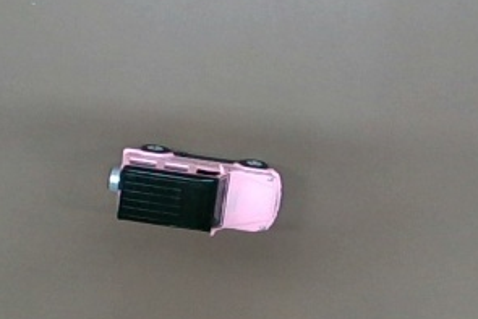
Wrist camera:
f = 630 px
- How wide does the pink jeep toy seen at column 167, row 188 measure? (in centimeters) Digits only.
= 5.4
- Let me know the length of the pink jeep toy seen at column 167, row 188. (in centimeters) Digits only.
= 13.0
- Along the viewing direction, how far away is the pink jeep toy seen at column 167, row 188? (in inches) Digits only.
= 17.9
